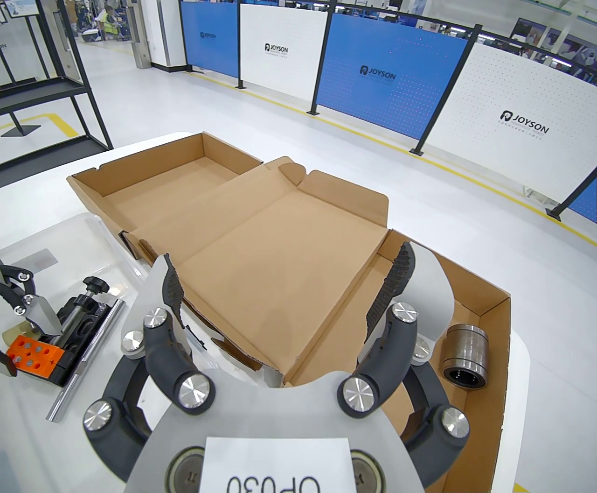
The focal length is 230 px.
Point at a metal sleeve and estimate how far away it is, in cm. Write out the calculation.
Location: (464, 355)
Edge pixels: (463, 388), (464, 323)
Span in pixels = sqrt((464 - 463)^2 + (388 - 323)^2) = 65 px
Physical span ≈ 8.3 cm
Distance = focal length * physical span / span in pixels = 230 * 8.3 / 65 = 29.4 cm
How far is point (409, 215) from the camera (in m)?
1.65
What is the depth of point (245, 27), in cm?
278.8
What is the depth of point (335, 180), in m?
0.43
